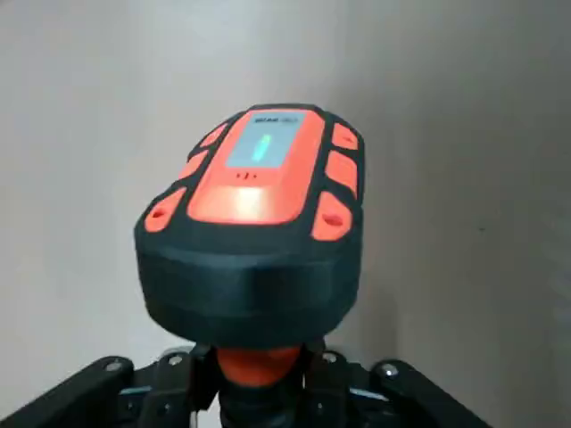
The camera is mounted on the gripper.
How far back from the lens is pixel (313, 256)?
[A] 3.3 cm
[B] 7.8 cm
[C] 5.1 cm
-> [B] 7.8 cm
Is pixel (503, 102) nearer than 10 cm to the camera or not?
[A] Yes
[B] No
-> [B] No
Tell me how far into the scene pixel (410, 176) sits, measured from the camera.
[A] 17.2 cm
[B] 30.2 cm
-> [B] 30.2 cm
